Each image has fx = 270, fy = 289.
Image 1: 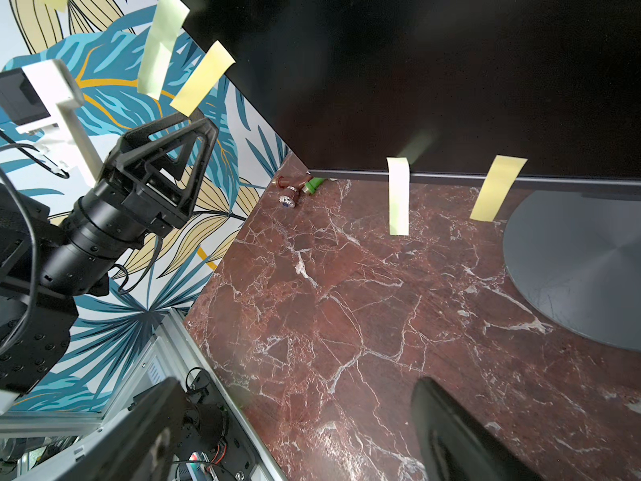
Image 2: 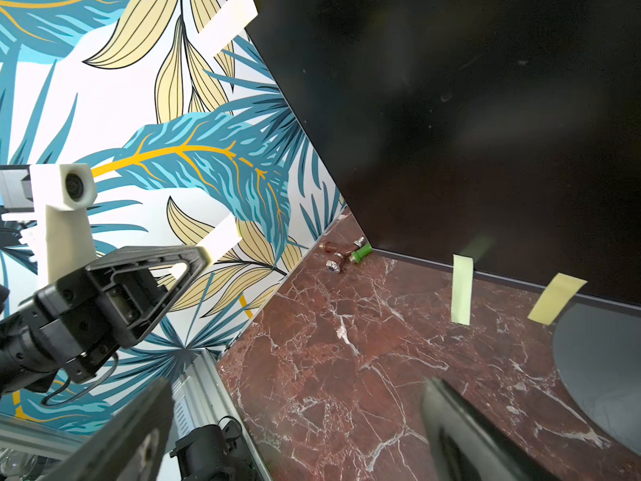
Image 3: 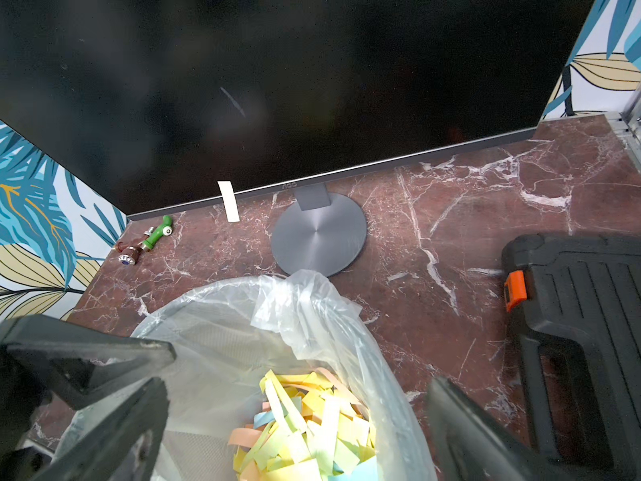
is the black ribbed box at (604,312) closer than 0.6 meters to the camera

yes

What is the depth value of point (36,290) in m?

about 0.591 meters

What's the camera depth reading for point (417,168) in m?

about 0.590 meters

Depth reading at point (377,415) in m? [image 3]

about 0.150 meters

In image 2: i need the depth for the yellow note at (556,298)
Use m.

about 0.290 meters

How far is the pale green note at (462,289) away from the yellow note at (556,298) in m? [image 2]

about 0.080 meters

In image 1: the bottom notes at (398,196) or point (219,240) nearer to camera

the bottom notes at (398,196)

